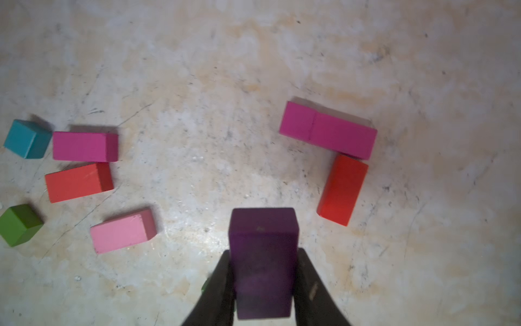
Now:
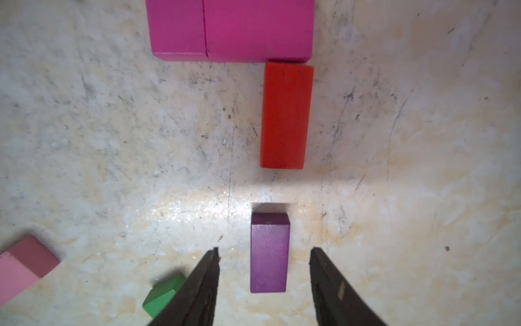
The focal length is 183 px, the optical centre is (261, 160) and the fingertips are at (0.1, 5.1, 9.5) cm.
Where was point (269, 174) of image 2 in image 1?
[320, 222]
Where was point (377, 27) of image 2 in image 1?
[411, 153]
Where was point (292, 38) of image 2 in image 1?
[359, 147]
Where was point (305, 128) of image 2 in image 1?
[355, 200]
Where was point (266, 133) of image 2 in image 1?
[327, 195]
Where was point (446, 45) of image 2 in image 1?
[457, 176]
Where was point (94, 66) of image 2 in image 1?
[238, 124]
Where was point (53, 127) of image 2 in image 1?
[199, 148]
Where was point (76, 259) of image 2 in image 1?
[167, 236]
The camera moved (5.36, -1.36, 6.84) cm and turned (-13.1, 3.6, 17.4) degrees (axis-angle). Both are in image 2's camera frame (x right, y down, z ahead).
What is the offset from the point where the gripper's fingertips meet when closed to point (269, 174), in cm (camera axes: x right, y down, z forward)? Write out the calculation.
Match in image 1: (320, 222)
Lens distortion: small
Corrected for the turn = (320, 222) rotated by (13.1, -3.6, -17.4) degrees = (314, 161)
Disparity in x = 314 - 269 = 45 px
Pixels from centre = 314 - 261 = 53 px
Depth = (focal length × move right - pixels from centre × move ahead) / disparity = (183 × 5.36 - 53 × 6.84) / 45 = (980.88 - 362.52) / 45 = 618.36 / 45 = 13.7 cm
Right of the camera ≈ 0.7 cm
Down from the camera ≈ 0.9 cm
Offset = (right, down, depth) - fingertips = (0.7, 0.9, 13.7) - (0.1, 5.1, 9.5) = (0.6, -4.2, 4.2) cm
If I closed now, would that point be between the fingertips? no
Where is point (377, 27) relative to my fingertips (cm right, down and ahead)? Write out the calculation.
Match in image 1: (411, 153)
Lens distortion: small, but non-square pixels can throw off triangulation
Depth by eye ≈ 12.1 cm
Right of the camera ≈ 7.7 cm
Down from the camera ≈ -8.2 cm
Offset = (right, down, depth) - fingertips = (7.7, -8.2, 12.1) - (0.1, 5.1, 9.5) = (7.6, -13.3, 2.6) cm
If I closed now, would that point be between the fingertips? no
